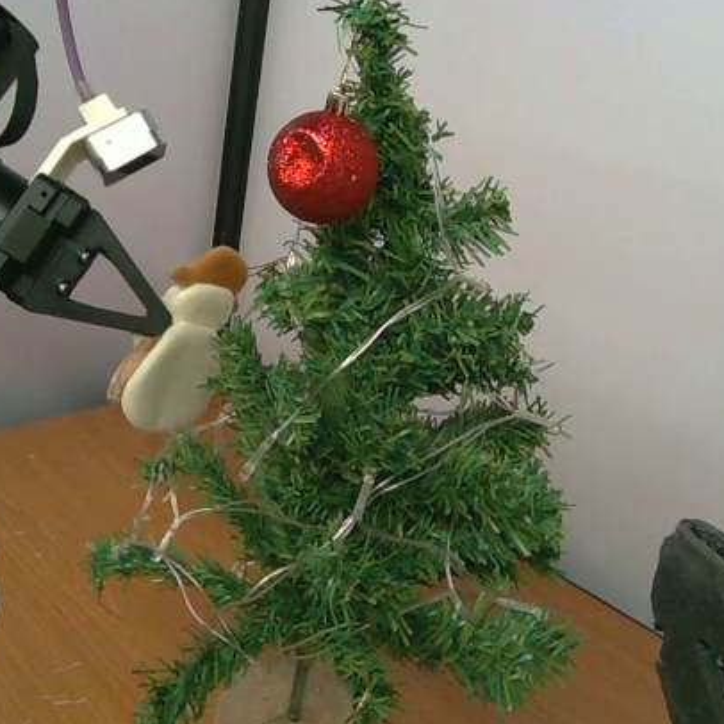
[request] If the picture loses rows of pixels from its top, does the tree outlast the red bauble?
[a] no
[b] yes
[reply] [b]
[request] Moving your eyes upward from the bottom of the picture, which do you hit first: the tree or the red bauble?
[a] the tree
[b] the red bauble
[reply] [a]
